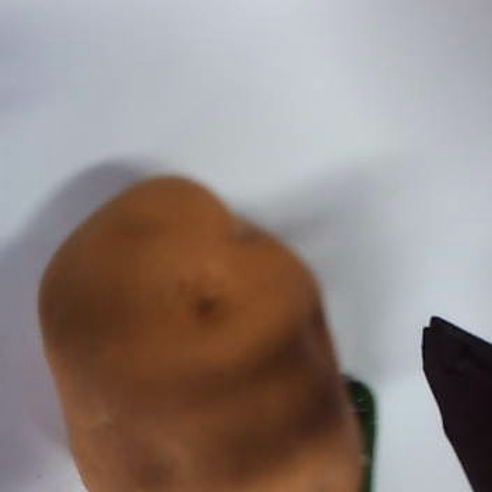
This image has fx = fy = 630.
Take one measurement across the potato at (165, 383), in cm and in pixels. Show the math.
Real size ≈ 6.5 cm
Edge pixels: (63, 415), (329, 333)
Size in the image = √((329 − 63)² + (415 − 333)²) = 278 px
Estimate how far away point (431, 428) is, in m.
0.10
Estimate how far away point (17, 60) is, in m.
0.19
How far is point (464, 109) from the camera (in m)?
0.23
